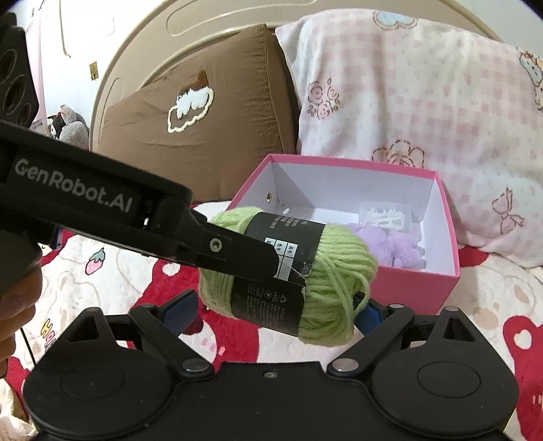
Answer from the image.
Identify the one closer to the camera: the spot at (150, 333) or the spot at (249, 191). The spot at (150, 333)
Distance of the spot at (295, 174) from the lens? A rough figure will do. Approx. 430 mm
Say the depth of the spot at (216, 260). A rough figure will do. Approx. 99 mm
